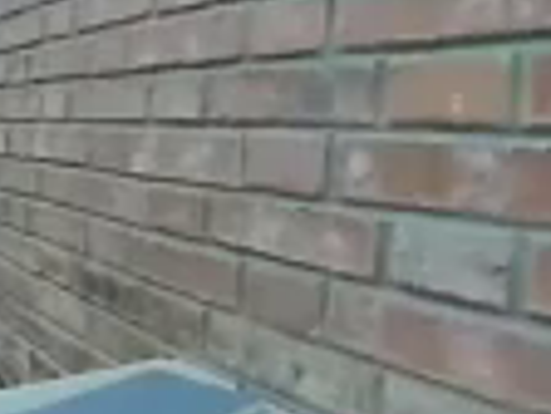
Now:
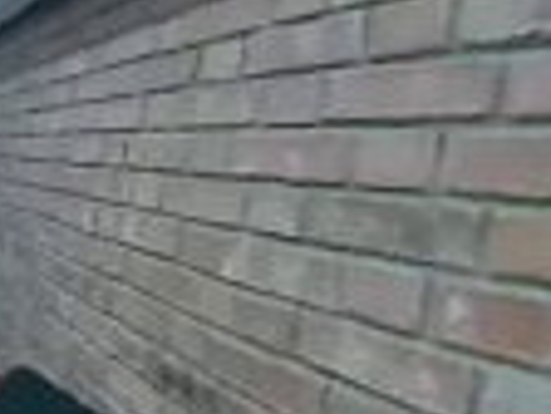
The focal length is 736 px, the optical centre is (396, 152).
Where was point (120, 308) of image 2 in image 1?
[40, 224]
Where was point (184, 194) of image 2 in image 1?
[89, 97]
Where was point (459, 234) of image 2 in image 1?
[356, 89]
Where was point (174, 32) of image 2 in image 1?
out of view
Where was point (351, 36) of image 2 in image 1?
out of view
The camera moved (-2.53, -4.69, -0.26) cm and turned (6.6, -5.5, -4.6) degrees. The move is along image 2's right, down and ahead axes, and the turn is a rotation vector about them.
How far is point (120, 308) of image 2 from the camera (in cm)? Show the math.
Match in image 1: (40, 224)
Lens distortion: too large to triangulate
Depth ≈ 109.7 cm
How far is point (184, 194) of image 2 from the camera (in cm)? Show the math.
Match in image 1: (89, 97)
Lens distortion: too large to triangulate
Depth ≈ 96.0 cm
